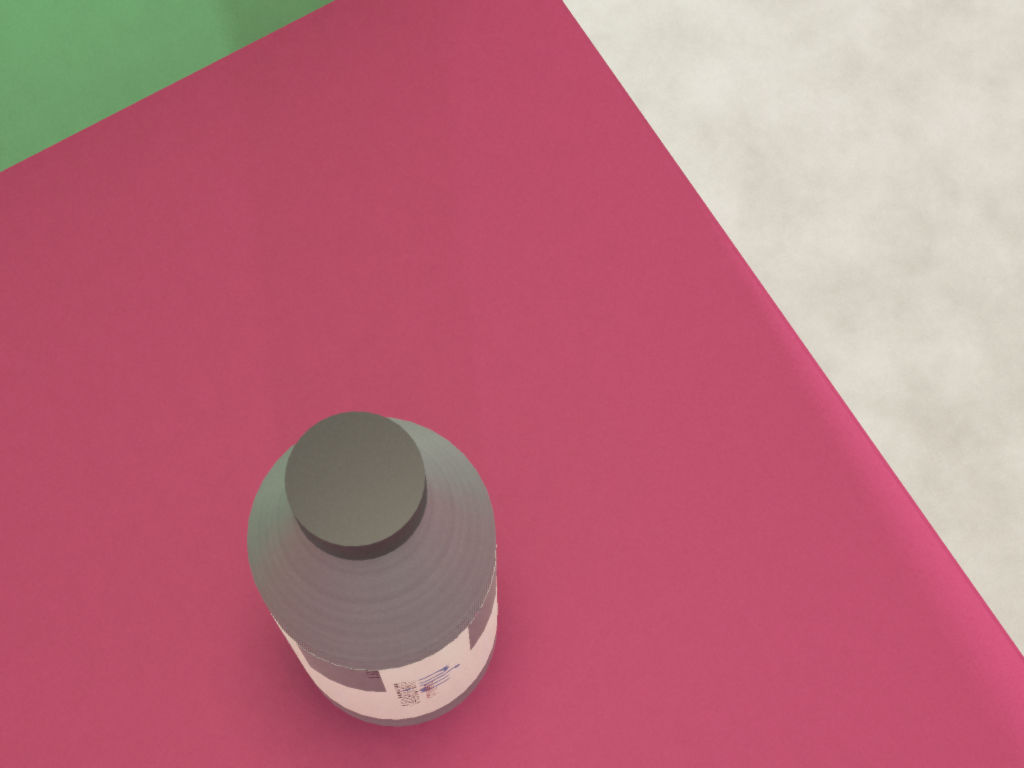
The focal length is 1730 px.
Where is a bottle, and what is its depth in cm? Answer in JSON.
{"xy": [379, 566], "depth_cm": 38.5}
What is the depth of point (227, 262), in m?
0.561
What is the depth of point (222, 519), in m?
0.533
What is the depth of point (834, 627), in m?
0.523
